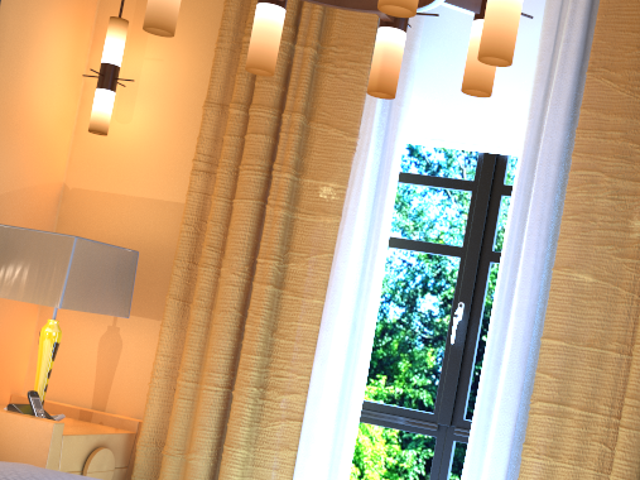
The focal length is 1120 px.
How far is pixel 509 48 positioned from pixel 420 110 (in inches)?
93.3

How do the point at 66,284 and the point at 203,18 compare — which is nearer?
the point at 66,284

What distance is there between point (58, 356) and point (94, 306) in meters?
0.72

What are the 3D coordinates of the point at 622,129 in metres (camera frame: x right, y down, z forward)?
(1.19, -0.44, 4.33)

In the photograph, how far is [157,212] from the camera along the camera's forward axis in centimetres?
528

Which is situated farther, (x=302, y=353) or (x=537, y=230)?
(x=302, y=353)

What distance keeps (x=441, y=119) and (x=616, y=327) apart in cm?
133

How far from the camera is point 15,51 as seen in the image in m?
5.09

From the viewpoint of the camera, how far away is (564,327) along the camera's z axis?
170 inches

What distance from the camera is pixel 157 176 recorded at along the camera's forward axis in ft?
17.4

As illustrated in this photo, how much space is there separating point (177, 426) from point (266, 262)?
0.80 m

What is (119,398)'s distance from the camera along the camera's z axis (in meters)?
5.22

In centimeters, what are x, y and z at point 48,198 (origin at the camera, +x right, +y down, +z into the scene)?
(-126, -19, 542)

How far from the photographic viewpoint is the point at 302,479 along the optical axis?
4.63m

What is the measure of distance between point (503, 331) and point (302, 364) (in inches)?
34.1

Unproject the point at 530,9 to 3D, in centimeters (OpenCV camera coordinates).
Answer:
(93, -102, 494)

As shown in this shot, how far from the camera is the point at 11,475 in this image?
141 inches

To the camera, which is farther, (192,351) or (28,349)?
(28,349)

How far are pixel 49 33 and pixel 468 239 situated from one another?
213 centimetres

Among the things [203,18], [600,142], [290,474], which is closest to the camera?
[600,142]

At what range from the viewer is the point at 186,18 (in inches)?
211

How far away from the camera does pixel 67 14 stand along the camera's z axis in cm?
538

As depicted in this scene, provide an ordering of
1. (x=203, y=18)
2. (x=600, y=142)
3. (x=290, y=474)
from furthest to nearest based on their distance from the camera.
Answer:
(x=203, y=18) > (x=290, y=474) > (x=600, y=142)
